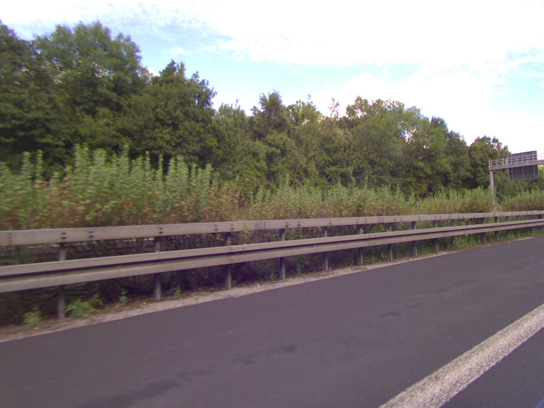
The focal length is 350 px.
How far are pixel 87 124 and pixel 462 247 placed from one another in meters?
22.4

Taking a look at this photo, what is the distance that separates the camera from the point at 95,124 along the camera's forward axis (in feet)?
76.7

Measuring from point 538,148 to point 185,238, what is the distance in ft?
199

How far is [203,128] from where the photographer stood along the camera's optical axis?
29.8 m

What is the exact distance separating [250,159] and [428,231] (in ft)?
74.8

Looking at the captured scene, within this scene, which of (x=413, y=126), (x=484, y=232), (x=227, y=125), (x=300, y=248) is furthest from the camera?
(x=413, y=126)

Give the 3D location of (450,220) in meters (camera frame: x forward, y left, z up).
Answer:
(12.24, -6.38, -0.56)

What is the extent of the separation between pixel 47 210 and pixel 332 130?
35954 mm

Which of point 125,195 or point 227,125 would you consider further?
point 227,125

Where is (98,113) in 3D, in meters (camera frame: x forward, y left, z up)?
(23.75, 11.43, 5.78)

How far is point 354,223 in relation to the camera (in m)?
8.89

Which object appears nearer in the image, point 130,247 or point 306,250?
point 130,247

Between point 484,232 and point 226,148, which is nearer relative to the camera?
point 484,232

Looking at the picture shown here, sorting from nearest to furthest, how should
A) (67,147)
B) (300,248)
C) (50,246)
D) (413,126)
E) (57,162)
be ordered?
(50,246), (300,248), (57,162), (67,147), (413,126)

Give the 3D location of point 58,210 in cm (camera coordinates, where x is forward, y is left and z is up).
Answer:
(525, 308, -10)

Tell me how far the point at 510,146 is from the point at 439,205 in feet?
200

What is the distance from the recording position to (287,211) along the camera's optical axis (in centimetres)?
849

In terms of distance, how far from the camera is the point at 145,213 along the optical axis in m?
6.09

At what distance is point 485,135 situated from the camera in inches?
2491

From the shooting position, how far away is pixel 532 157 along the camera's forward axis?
167ft

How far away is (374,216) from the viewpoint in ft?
30.1

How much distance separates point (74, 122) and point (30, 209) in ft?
71.4

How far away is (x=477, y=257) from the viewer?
9131mm
